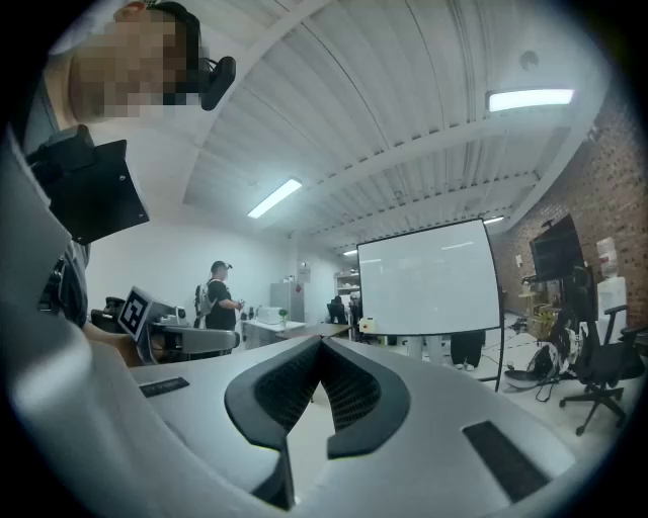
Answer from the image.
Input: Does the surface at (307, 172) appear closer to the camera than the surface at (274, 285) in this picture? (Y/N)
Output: Y
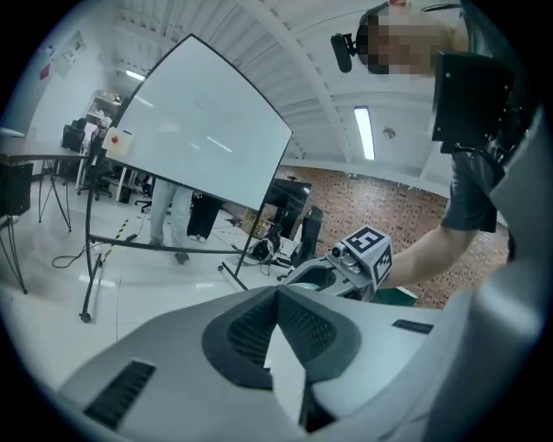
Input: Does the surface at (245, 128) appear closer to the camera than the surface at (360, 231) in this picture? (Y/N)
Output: N
